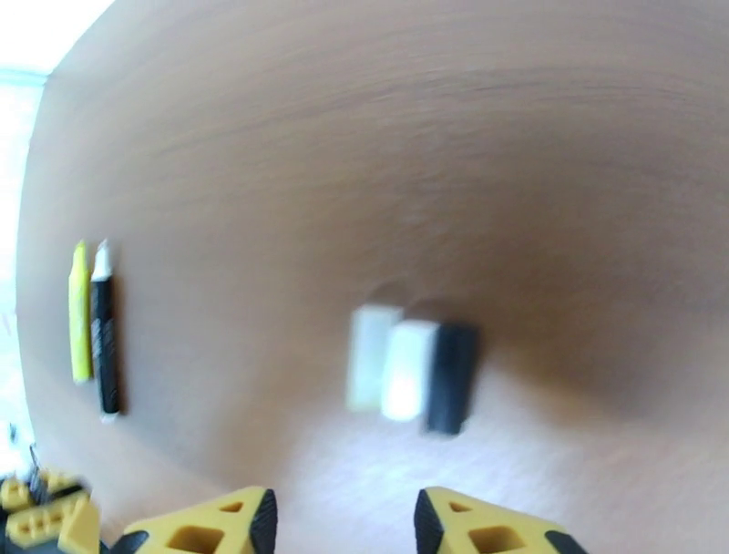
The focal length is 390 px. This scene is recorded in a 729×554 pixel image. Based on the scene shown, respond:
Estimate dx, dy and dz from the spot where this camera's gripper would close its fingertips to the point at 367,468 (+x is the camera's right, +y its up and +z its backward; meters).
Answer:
(0.002, -0.022, -0.065)

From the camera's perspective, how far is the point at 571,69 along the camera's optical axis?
0.341ft

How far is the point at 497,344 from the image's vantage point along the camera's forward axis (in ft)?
0.420

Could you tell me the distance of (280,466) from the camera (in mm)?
177

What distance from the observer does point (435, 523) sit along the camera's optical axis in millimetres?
75

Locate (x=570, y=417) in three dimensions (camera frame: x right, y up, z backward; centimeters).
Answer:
(7.6, -4.1, -11.6)

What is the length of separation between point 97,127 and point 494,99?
0.332m

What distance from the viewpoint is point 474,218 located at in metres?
0.128

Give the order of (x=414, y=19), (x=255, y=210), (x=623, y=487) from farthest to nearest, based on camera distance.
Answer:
(x=255, y=210) > (x=414, y=19) > (x=623, y=487)

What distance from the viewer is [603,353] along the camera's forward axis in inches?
4.35

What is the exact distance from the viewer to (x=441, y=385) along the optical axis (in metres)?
0.123

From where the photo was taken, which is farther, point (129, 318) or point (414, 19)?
point (129, 318)

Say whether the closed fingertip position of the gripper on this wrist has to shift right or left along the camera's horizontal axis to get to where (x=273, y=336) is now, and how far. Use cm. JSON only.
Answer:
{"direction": "left", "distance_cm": 4.0}

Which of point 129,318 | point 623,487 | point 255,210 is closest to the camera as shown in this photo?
point 623,487

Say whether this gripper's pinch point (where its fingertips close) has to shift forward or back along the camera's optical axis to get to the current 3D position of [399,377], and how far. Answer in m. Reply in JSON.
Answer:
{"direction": "forward", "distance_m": 0.040}

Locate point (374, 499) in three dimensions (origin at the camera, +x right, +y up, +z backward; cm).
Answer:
(0.8, -8.7, -15.5)

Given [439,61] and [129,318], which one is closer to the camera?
[439,61]

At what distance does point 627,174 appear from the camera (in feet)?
0.331

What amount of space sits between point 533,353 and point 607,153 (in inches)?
3.03

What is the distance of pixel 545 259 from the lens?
0.388ft

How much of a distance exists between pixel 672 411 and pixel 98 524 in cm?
27.1

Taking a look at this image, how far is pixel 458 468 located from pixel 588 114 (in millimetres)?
143

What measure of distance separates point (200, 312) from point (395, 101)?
142 mm

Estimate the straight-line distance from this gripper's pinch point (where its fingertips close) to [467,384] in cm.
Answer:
5.2

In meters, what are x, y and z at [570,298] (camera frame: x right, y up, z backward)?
(0.072, 0.002, -0.115)

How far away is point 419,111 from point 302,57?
0.232ft

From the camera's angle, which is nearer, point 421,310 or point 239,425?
point 421,310
